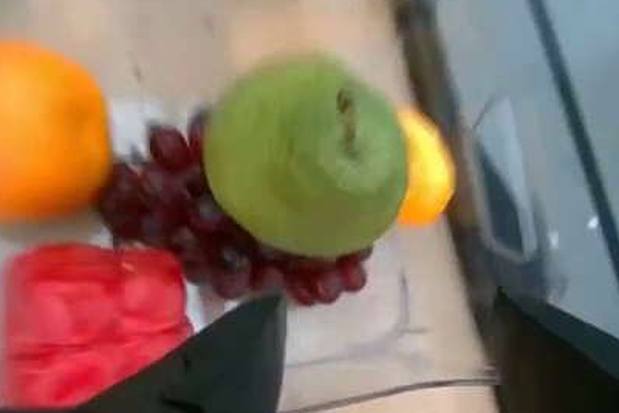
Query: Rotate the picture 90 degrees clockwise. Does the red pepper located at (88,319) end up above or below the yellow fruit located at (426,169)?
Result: above
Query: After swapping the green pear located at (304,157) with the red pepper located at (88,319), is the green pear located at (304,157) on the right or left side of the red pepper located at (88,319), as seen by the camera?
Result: left
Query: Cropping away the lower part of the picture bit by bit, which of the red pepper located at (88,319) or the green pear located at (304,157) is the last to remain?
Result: the green pear
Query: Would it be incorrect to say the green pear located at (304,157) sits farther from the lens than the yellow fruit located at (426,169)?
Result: yes
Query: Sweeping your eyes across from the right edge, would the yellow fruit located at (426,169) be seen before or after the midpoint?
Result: before
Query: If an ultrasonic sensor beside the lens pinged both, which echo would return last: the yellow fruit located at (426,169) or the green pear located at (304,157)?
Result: the yellow fruit
